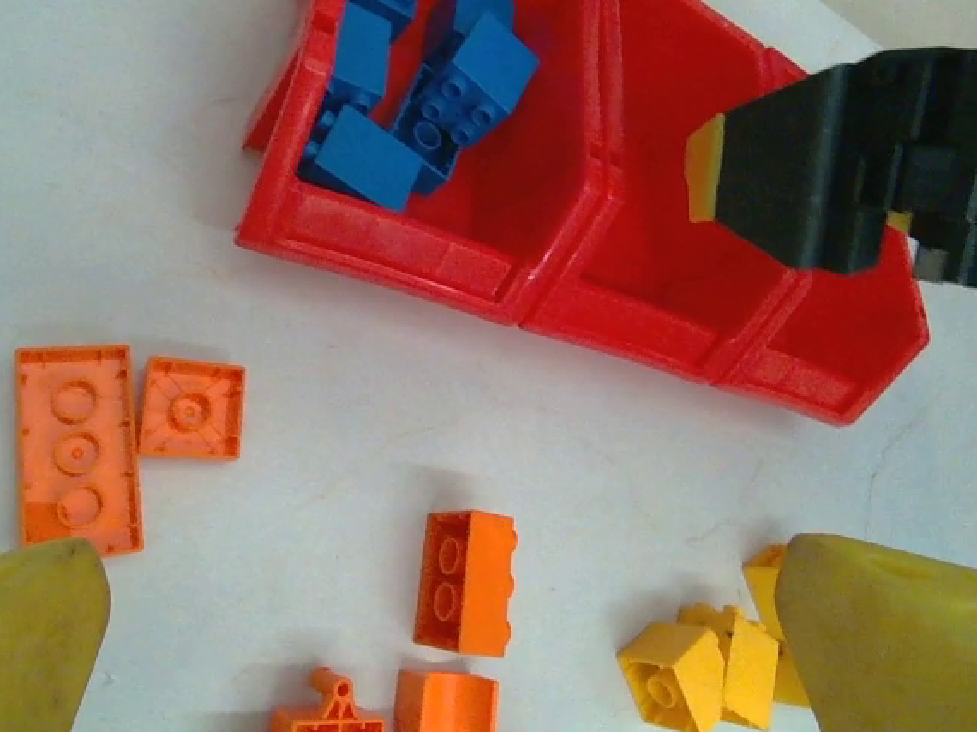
How far away is the orange brick located at [76, 408] from the hand's fingertips?
[a] 16 centimeters [b] 22 centimeters
-> a
In this image, is the block located at [194, 400] less than 10 centimeters from the tips of the fingers?
[a] Yes [b] No
-> b
